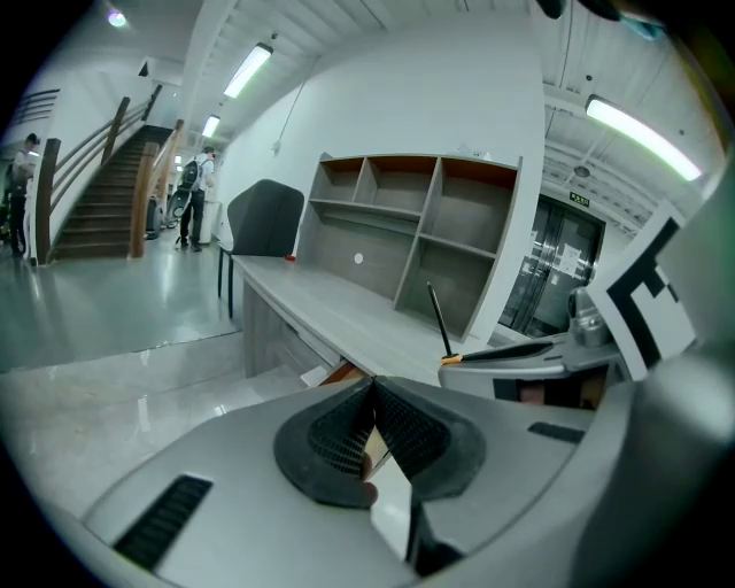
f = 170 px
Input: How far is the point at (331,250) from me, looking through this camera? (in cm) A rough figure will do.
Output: 90
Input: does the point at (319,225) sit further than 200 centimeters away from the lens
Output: no
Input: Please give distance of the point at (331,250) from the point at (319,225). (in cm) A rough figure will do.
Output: 16
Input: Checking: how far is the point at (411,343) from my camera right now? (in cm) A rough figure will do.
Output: 40
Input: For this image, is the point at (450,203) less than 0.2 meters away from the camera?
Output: no
